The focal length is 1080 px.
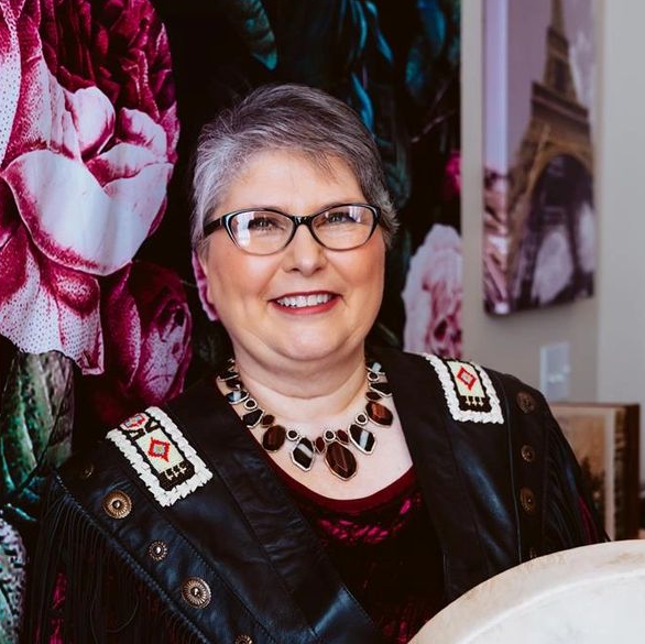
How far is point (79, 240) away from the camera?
1.28 meters

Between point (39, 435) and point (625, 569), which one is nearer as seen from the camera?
point (625, 569)

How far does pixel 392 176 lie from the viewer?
1884 mm

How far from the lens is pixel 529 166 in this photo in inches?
91.6

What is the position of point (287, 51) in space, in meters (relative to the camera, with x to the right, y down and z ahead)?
(-0.05, -0.41, 1.62)

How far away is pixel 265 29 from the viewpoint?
62.0 inches

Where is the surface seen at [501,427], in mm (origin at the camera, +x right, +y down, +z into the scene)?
(240, 142, 1451)

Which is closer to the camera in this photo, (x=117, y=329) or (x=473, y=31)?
(x=117, y=329)

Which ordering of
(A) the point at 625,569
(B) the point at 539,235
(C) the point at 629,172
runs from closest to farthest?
1. (A) the point at 625,569
2. (B) the point at 539,235
3. (C) the point at 629,172

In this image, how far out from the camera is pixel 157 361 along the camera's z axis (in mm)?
1456

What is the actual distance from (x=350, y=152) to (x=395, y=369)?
307 mm

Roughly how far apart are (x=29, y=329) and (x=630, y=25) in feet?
7.00

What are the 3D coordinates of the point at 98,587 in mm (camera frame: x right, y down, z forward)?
(-248, 293, 1195)

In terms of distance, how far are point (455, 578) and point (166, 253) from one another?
1.86 feet

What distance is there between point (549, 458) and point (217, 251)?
54 centimetres

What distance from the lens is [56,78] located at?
123 cm

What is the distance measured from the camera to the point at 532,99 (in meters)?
2.31

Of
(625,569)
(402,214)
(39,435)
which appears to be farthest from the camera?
(402,214)

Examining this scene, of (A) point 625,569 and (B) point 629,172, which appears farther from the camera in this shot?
(B) point 629,172

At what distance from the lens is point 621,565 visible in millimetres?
928

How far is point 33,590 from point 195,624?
18cm

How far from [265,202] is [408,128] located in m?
0.71

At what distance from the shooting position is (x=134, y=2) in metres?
1.35
